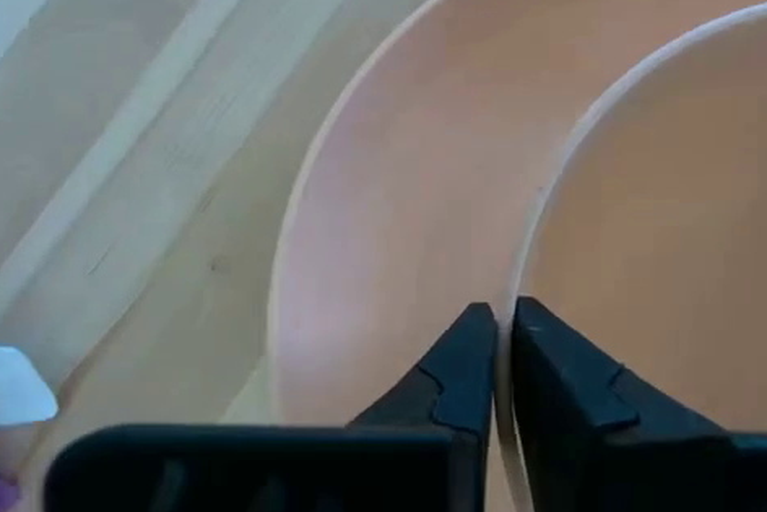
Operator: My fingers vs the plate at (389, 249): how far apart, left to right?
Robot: The side-to-side move that centers the gripper on the plate at (389, 249) is 30 mm left.
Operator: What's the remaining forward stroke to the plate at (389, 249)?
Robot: Along where the gripper points, the separation between its tips and the plate at (389, 249) is 62 mm.
